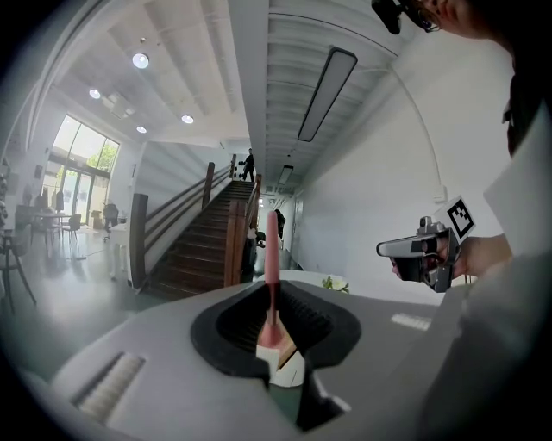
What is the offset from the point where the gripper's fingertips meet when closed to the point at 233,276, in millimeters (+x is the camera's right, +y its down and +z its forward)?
(-409, 536, 1123)

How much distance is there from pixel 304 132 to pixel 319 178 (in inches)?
48.79

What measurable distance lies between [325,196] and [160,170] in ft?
9.057

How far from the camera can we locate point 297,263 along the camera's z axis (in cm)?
350.4

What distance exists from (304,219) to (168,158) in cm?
316.3

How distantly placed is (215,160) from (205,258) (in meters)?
3.077

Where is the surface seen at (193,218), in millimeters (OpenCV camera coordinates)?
(-1819, -1, 2731)

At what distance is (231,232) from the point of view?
124.3cm

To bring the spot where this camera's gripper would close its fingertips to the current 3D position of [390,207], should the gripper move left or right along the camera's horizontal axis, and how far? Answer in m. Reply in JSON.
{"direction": "right", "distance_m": 0.961}

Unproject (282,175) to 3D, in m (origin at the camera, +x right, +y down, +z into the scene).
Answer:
(0.236, -1.051, 3.062)

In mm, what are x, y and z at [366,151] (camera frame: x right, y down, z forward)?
(1009, -730, 1138)

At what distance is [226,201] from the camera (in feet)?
11.955

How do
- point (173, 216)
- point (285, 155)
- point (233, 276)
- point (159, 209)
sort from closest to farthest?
point (233, 276) < point (159, 209) < point (173, 216) < point (285, 155)

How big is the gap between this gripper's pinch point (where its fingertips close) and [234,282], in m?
1.337

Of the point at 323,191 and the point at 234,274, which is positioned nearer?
the point at 234,274

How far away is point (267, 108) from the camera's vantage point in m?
1.441

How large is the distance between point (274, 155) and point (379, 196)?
2353 mm

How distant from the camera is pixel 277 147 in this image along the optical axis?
2437mm

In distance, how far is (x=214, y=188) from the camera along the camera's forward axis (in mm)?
3850

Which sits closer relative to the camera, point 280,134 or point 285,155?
point 280,134

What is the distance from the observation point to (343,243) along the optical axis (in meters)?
1.511

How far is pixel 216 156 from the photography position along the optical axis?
3682mm

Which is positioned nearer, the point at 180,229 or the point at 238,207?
the point at 238,207

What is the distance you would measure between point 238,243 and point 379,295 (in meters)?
1.377

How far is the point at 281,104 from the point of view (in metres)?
1.352

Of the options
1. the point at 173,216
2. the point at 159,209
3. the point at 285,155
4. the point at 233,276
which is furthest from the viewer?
the point at 285,155

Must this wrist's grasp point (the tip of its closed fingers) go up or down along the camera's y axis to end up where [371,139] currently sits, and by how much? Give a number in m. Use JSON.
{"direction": "up", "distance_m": 0.880}
